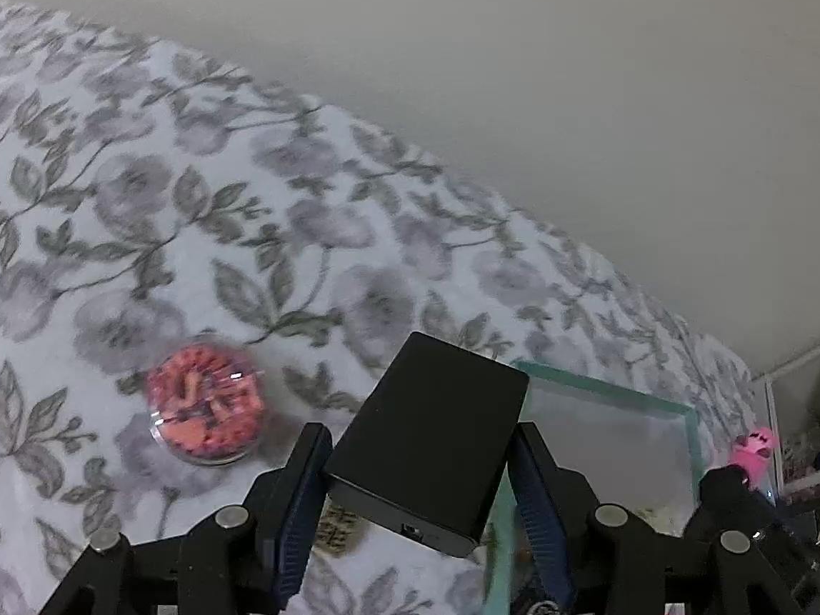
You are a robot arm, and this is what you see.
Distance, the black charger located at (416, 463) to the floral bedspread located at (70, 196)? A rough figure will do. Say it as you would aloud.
Thirty-one centimetres.
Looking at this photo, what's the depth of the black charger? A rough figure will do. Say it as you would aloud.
Ten centimetres.
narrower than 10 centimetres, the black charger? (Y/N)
Y.
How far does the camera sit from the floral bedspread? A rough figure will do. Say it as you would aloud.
Twenty-three centimetres.
